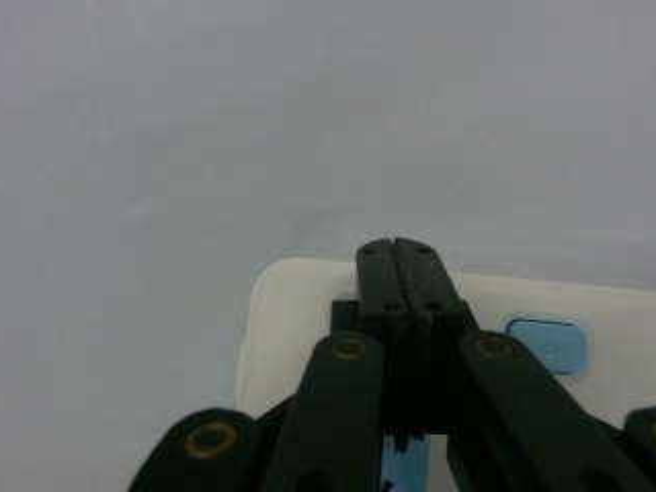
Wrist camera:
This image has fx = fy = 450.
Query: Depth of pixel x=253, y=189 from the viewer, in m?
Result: It's about 0.154 m away.
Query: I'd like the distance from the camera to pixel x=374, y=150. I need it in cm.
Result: Close to 14.8 cm.
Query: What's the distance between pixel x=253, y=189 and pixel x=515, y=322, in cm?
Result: 9.4 cm
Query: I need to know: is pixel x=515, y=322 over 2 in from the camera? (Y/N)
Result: Y
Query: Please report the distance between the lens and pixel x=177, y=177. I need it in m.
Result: Somewhere near 0.160 m.
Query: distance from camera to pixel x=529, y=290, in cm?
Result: Roughly 10.5 cm from the viewpoint.
